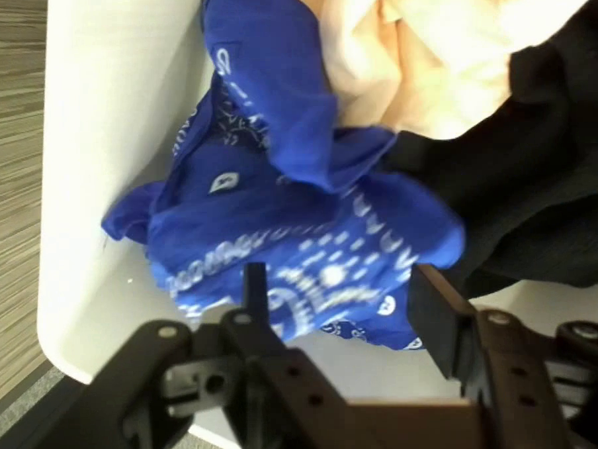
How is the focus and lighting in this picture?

The picture is somewhat blurry, and the light is bright enough to wash out the pale areas near the top.

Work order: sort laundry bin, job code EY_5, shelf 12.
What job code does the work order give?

EY_5

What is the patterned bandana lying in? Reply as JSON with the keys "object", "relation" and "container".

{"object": "patterned bandana", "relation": "in", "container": "white bin"}

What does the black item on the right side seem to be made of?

Soft fabric

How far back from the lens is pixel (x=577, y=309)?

~24.4 centimetres

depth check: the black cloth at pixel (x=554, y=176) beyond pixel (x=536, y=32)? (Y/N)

Y

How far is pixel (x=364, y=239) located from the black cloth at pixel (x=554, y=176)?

~9.1 centimetres

